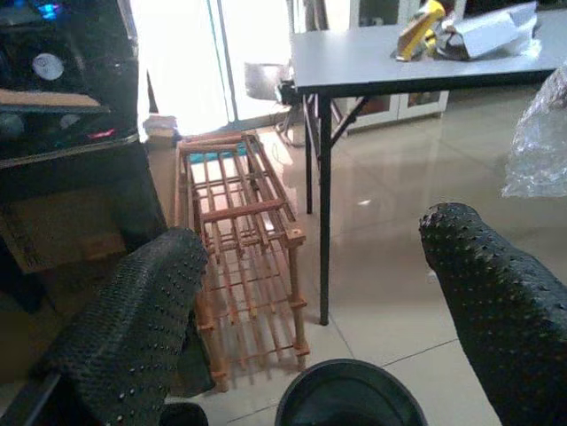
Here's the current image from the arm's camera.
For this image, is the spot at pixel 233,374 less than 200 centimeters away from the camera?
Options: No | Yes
Yes

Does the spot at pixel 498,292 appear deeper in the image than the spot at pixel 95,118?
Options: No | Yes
No

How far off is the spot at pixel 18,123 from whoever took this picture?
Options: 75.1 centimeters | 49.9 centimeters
49.9 centimeters

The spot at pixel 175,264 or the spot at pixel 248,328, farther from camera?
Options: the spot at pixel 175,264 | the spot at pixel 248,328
the spot at pixel 248,328

